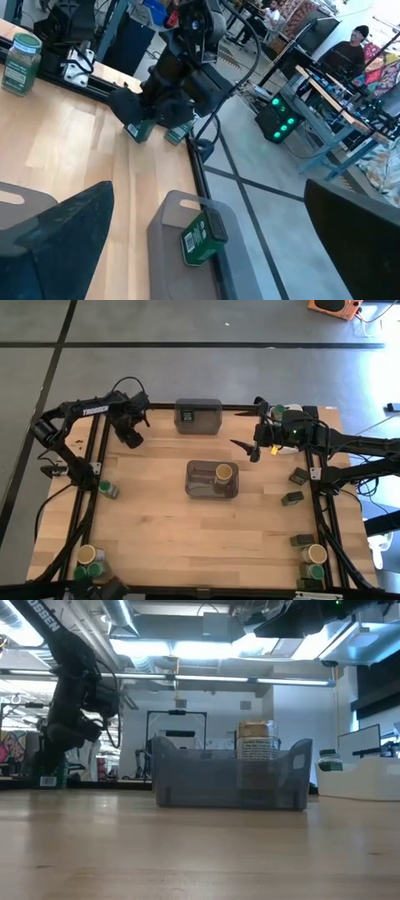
From the wrist camera view, how far is the green tin at pixel <202, 238> from the fingertips?
(a) 15.5 cm
(b) 7.2 cm
(c) 72.9 cm
(d) 33.6 cm
Answer:
d
